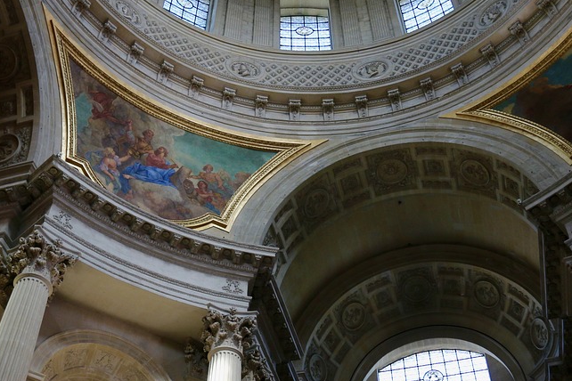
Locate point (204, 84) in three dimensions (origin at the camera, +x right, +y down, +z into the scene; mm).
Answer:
(-1902, -2471, 18171)

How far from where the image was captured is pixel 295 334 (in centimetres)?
1586

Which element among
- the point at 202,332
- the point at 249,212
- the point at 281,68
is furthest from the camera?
the point at 281,68

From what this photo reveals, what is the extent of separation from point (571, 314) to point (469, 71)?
6197 mm

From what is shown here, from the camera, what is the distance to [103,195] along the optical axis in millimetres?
13253

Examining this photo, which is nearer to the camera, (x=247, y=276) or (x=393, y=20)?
(x=247, y=276)

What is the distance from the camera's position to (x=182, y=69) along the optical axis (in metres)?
17.9

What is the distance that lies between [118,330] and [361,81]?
8861 millimetres

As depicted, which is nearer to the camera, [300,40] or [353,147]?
[353,147]

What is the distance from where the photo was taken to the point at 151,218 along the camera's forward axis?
45.3ft

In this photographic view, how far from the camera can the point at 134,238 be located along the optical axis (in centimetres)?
1369

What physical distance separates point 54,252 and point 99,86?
499 centimetres

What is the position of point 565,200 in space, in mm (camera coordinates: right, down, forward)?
(4836, 184, 13661)

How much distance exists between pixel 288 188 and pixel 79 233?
5.30 metres

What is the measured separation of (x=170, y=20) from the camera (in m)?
19.3

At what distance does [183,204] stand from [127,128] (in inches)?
78.0

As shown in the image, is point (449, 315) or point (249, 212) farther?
point (449, 315)

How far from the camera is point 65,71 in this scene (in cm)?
1514

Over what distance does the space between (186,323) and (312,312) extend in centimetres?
624

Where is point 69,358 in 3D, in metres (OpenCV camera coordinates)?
(-3.68, 2.85, 13.01)

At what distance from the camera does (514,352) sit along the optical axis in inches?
775

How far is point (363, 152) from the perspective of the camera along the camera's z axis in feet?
57.5

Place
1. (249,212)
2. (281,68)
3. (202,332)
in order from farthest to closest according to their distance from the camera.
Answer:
1. (281,68)
2. (249,212)
3. (202,332)
